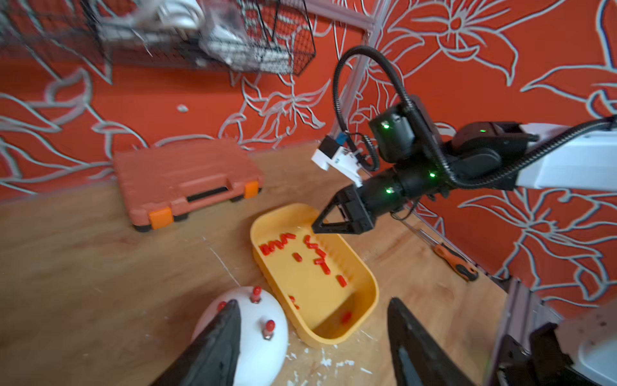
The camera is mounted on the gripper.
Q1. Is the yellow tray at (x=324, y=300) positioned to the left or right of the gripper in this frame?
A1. Right

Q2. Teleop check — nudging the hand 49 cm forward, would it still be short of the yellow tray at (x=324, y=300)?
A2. No

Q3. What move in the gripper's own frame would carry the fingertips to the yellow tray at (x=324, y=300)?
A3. 2.3 cm right, 27.6 cm down, 21.1 cm forward

